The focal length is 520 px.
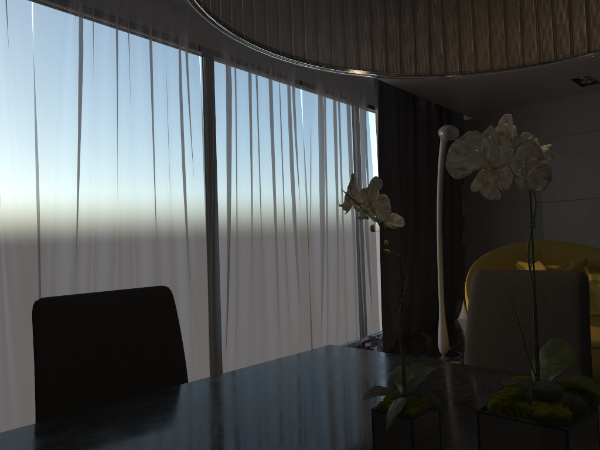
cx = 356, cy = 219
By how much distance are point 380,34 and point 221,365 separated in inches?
128

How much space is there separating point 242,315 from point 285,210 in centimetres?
96

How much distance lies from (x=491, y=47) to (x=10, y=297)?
271 cm

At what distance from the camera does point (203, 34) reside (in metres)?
3.68

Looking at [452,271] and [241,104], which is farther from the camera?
[452,271]

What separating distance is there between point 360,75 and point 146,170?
2568 millimetres

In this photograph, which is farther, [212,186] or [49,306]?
[212,186]

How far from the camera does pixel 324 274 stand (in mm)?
4691

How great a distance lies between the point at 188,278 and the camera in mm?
3420

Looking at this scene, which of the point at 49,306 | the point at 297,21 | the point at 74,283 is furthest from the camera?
the point at 74,283

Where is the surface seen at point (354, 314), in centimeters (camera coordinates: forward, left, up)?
(500, 2, -92)

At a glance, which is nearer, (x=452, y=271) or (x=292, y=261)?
(x=292, y=261)

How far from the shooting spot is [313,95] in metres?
4.71

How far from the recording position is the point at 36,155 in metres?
2.72

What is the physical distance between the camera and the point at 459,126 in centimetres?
643

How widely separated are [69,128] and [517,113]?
4.64 meters

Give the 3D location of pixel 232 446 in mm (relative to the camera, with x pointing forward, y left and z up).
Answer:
(824, 199, -363)

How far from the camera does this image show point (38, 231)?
8.89ft

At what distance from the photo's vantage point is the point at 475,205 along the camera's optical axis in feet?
20.8

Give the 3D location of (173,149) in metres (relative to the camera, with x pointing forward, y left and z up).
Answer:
(3.44, 1.22, 0.47)

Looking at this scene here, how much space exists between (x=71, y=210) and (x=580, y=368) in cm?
263

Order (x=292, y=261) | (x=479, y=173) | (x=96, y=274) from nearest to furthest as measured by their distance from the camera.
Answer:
1. (x=479, y=173)
2. (x=96, y=274)
3. (x=292, y=261)

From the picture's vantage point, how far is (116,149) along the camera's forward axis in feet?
10.0
